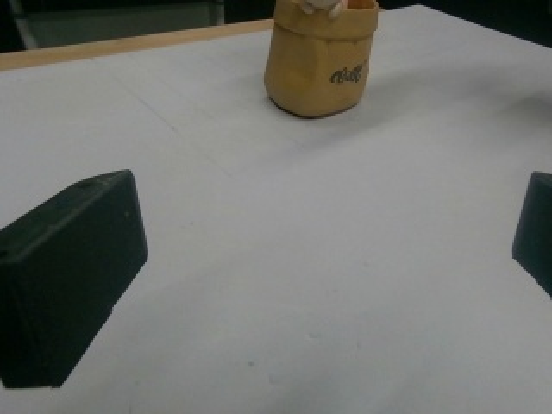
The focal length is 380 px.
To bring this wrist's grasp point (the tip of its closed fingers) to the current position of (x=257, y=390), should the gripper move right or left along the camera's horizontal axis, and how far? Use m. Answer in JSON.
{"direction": "left", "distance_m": 0.021}

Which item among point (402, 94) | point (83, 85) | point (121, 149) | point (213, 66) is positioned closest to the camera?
point (121, 149)

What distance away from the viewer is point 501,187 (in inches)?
9.23

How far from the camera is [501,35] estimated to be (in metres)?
0.519

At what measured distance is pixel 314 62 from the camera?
0.262 m

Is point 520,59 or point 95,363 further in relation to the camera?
point 520,59

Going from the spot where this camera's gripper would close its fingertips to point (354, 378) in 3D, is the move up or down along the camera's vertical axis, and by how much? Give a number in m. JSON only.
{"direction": "down", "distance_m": 0.069}

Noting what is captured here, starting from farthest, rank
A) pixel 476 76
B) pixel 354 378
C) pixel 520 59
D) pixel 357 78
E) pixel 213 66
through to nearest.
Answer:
pixel 520 59 → pixel 476 76 → pixel 213 66 → pixel 357 78 → pixel 354 378

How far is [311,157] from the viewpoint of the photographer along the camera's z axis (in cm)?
24.9

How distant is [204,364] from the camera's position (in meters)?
0.141

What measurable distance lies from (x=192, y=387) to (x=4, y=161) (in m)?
0.182

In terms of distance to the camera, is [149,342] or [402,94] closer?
[149,342]

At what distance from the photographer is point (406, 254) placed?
186mm

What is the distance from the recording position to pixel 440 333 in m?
0.152

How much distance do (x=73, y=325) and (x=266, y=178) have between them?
0.559 ft

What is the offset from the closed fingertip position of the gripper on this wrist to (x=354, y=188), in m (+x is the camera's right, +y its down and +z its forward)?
(0.033, -0.007, 0.119)

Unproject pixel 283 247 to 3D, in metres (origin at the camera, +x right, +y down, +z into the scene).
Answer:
(0.004, 0.020, 0.187)

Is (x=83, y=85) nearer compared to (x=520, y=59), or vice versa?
(x=83, y=85)

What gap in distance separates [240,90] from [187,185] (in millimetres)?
134

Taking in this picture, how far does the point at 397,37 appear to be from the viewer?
47.1 centimetres

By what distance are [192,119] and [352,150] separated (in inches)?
4.68

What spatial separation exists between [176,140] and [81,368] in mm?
156

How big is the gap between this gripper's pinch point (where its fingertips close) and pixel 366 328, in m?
0.076

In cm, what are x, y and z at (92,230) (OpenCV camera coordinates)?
(-3.3, 0.4, 7.2)

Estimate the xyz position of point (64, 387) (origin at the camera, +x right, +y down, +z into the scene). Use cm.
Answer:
(-7.2, 6.2, 13.5)

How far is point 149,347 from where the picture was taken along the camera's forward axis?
0.146 m

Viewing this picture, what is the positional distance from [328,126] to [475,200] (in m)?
0.118
